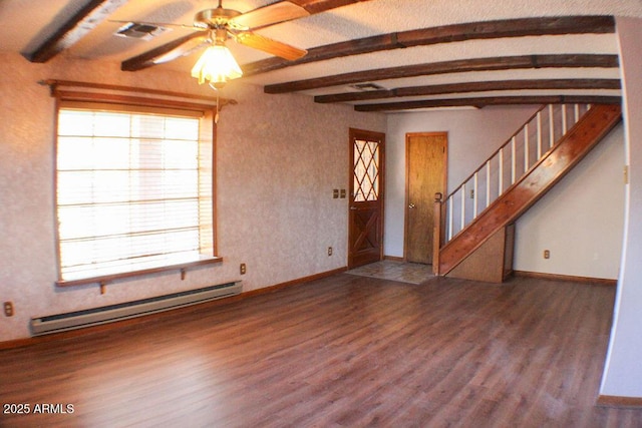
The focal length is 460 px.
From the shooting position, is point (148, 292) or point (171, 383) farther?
point (148, 292)

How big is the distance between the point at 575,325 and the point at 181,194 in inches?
168

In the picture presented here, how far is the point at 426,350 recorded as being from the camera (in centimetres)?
387

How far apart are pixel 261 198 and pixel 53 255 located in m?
2.33

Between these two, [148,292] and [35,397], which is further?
[148,292]

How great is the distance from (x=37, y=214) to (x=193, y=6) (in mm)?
2336

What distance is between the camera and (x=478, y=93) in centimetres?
573

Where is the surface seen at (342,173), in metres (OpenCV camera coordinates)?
(0.32, -0.60, 6.88)

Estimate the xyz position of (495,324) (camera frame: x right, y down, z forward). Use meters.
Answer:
(1.74, 1.10, 4.55)

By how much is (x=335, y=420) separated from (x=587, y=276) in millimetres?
5129

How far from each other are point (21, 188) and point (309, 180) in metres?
3.41

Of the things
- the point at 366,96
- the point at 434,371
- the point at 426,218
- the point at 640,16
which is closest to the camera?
the point at 640,16

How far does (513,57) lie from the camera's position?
3842mm

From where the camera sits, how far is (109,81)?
4.20 m

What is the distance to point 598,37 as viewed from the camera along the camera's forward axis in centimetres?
326

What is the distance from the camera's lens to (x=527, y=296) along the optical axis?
221 inches

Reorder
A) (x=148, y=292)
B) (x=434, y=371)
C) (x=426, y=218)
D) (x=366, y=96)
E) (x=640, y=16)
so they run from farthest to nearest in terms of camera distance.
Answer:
(x=426, y=218) > (x=366, y=96) > (x=148, y=292) > (x=434, y=371) > (x=640, y=16)

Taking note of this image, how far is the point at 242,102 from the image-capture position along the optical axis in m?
5.26

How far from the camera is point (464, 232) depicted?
21.3ft

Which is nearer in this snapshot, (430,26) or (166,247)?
(430,26)

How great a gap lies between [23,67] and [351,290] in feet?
13.7

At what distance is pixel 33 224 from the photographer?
387 centimetres

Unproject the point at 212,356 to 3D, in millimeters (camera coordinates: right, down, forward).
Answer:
(-879, 1150, 3684)
